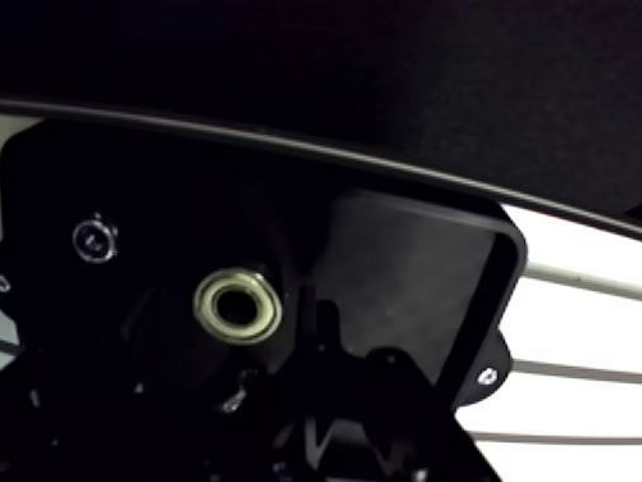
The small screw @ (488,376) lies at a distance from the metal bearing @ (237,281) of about 116 mm.
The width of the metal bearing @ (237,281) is 34 mm.
